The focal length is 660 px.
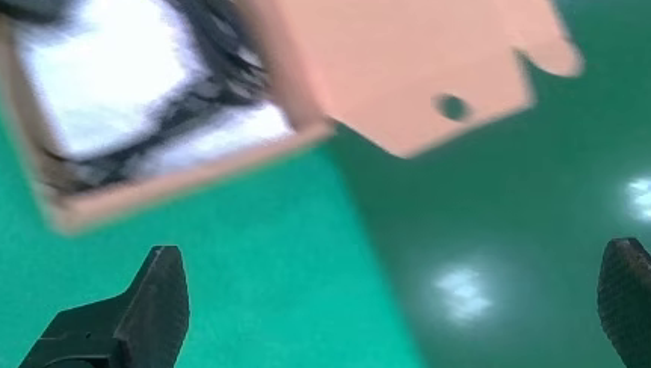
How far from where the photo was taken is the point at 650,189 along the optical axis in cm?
60.6

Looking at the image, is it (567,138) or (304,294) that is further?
(567,138)

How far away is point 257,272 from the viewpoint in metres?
0.433

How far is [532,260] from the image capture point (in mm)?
533

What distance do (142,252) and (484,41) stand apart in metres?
0.292

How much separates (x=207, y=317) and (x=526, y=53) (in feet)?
1.034

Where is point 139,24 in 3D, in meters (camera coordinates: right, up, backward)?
(-0.122, 0.104, -0.446)

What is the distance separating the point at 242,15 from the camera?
47.2 centimetres

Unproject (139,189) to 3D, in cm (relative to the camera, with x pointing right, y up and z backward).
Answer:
(-11.3, -0.4, -40.7)

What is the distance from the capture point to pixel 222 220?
0.432 m

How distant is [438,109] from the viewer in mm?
470

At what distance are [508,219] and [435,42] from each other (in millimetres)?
157

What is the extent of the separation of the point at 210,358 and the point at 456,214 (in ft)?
0.724

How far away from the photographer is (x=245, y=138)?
454 millimetres

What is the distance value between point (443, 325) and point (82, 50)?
31.1cm

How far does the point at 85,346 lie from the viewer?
0.109 meters

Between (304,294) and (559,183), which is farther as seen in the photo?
(559,183)

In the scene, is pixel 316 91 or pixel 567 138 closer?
pixel 316 91

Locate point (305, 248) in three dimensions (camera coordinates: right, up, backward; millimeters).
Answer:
(-13, -44, -451)

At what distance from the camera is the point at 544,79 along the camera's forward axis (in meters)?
0.584

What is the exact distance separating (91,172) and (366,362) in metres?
0.218
